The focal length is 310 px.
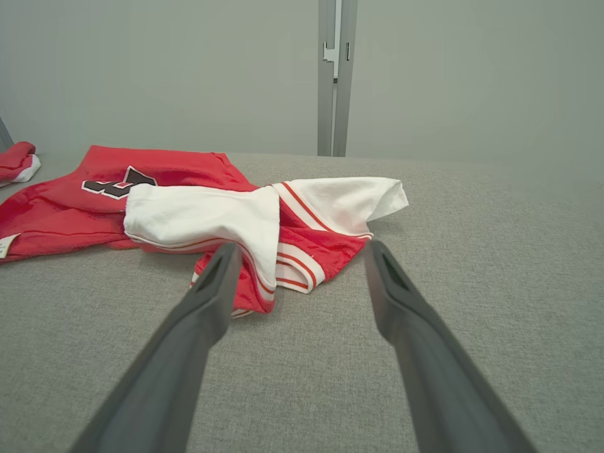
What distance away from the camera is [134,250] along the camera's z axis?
0.30 metres

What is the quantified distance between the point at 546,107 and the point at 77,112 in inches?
47.35

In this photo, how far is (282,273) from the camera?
10.72 inches

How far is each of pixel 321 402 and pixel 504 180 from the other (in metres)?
0.40

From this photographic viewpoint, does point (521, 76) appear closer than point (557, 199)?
No

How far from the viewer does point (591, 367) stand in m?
0.21

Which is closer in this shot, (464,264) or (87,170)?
(464,264)

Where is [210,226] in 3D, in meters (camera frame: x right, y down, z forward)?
(-0.073, 0.000, 0.244)

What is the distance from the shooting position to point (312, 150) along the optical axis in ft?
2.73

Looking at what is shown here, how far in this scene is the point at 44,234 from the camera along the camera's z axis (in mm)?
296

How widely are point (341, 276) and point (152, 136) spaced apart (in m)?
0.81

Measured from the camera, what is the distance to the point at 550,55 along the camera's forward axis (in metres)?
0.63

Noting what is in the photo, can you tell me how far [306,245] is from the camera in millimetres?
282

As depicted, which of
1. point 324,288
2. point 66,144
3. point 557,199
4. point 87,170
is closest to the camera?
point 324,288

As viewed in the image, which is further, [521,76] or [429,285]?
[521,76]

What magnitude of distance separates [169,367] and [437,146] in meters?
0.83

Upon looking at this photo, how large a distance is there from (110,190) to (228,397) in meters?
0.23

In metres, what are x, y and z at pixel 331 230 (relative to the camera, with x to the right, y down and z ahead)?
(0.029, 0.004, 0.309)

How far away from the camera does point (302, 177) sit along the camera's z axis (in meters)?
0.44

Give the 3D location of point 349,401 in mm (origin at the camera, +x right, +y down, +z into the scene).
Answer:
(31, 114, 202)

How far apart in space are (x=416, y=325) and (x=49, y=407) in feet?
0.85

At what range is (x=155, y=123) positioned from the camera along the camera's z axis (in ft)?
2.76

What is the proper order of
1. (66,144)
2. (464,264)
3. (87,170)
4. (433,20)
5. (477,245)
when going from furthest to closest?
(66,144)
(433,20)
(87,170)
(477,245)
(464,264)
